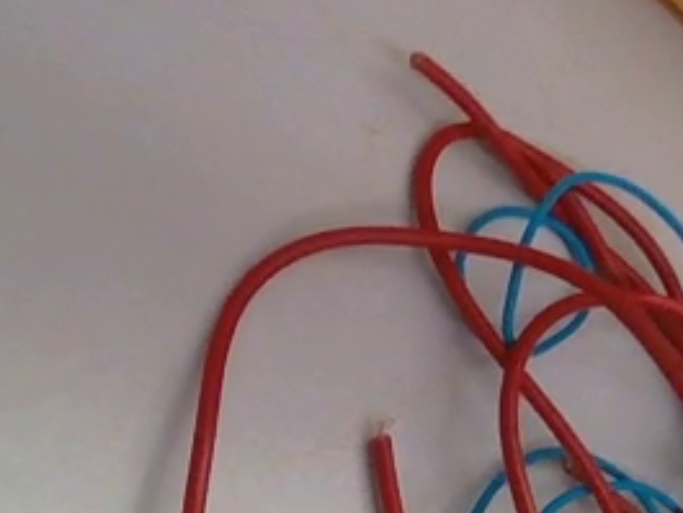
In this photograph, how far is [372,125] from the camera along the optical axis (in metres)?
0.186

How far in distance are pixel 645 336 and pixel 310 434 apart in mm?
74

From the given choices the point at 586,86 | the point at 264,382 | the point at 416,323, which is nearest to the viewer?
the point at 264,382

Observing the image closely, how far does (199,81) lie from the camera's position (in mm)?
168

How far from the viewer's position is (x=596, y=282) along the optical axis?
0.633 feet

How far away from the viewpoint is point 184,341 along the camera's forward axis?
155 millimetres

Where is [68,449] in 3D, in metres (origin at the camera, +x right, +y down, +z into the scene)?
(-0.039, 0.028, 0.141)

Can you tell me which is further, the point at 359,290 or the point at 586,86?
the point at 586,86

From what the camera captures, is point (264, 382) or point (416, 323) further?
point (416, 323)

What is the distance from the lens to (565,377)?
0.199 metres

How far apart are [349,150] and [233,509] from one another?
0.067 meters

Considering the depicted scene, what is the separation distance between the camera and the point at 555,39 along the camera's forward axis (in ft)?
0.718

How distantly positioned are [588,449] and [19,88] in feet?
0.406

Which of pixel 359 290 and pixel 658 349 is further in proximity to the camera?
pixel 658 349

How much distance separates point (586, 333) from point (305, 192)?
68mm

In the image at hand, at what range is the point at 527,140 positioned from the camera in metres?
0.208

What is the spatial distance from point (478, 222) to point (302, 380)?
1.96 inches

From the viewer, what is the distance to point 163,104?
16.3 centimetres

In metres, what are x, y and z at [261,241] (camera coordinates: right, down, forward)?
(-0.013, -0.002, 0.168)

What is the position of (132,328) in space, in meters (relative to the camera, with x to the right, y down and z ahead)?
(-0.032, 0.011, 0.151)

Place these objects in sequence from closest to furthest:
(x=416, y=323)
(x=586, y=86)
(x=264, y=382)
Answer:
(x=264, y=382), (x=416, y=323), (x=586, y=86)

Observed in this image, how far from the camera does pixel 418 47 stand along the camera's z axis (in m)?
0.197
